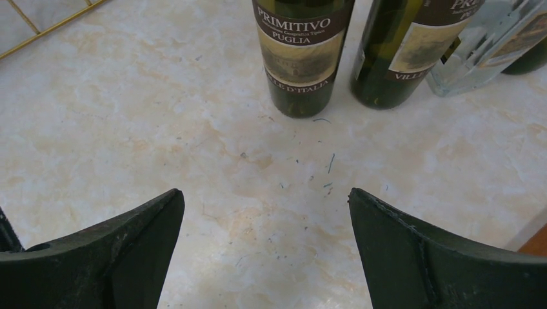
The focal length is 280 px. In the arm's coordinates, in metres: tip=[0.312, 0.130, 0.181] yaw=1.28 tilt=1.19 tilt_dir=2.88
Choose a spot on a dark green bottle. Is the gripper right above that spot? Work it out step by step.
Dark green bottle: pixel (532, 60)
Going straight down, the gripper lands at: (279, 223)
Gap right in the picture ~ 0.283 m
Gap up in the picture ~ 0.171 m
Picture right, in the arm's axes = (cos(yaw), sin(yaw)) = (cos(1.28), sin(1.28)) = (0.287, 0.958)
Picture up, in the arm's axes = (-sin(yaw), cos(yaw)) = (-0.958, 0.287)
Move = gap right * picture right + gap up * picture up = 0.283 * (0.287, 0.958) + 0.171 * (-0.958, 0.287) = (-0.083, 0.320) m
Goal = tip + move = (0.312, 0.130) + (-0.083, 0.320) = (0.229, 0.450) m
Length of the move = sqrt((-0.083)**2 + 0.320**2) = 0.331 m
Lined up (within 0.02 m)? 0.331 >= 0.02, so no
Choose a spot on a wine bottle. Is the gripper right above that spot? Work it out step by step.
Wine bottle: pixel (302, 25)
Going straight down, the gripper lands at: (279, 223)
Gap right in the picture ~ 0.022 m
Gap up in the picture ~ 0.109 m
Picture right, in the arm's axes = (cos(yaw), sin(yaw)) = (cos(1.28), sin(1.28)) = (0.287, 0.958)
Picture up, in the arm's axes = (-sin(yaw), cos(yaw)) = (-0.958, 0.287)
Move = gap right * picture right + gap up * picture up = 0.022 * (0.287, 0.958) + 0.109 * (-0.958, 0.287) = (-0.098, 0.052) m
Goal = tip + move = (0.312, 0.130) + (-0.098, 0.052) = (0.214, 0.182) m
Length of the move = sqrt((-0.098)**2 + 0.052**2) = 0.111 m
Lined up (within 0.02 m)? 0.111 >= 0.02, so no
